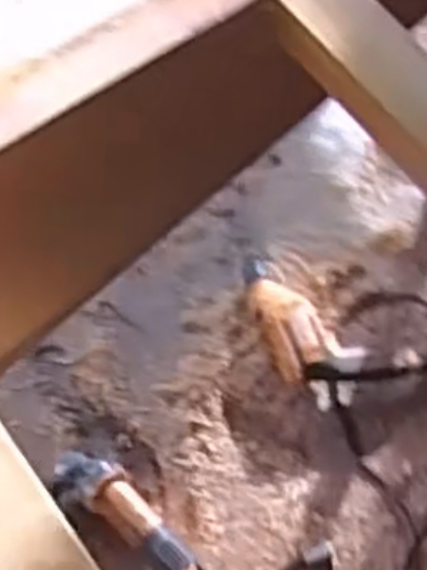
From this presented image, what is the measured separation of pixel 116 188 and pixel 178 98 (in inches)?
2.78

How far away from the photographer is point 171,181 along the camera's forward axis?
27.99 inches

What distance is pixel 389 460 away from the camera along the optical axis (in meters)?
1.49

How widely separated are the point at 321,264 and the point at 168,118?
3.132ft

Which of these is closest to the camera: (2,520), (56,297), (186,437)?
(2,520)

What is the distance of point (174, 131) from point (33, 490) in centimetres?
26.4

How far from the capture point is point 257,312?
158.4 cm

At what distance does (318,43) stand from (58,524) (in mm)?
346

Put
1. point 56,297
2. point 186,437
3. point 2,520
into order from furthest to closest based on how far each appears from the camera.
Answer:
point 186,437
point 56,297
point 2,520

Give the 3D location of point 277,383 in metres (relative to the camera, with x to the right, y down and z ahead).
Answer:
(0.096, 0.147, 1.569)

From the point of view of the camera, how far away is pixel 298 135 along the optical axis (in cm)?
167.9

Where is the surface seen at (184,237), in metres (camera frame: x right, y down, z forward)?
(-0.047, -0.075, 1.697)

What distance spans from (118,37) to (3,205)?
0.13m

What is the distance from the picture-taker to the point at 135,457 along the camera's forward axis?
1.52 metres

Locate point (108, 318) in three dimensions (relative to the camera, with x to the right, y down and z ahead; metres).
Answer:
(-0.162, 0.053, 1.625)

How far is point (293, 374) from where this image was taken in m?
1.51

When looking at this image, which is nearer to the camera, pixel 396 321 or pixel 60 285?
pixel 60 285

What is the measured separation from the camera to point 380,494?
1.46 metres

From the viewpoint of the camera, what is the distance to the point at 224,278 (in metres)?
1.64

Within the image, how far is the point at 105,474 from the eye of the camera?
144.3cm

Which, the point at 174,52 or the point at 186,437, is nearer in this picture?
the point at 174,52

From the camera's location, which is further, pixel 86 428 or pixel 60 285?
pixel 86 428

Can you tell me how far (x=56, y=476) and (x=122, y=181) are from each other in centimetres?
83.5
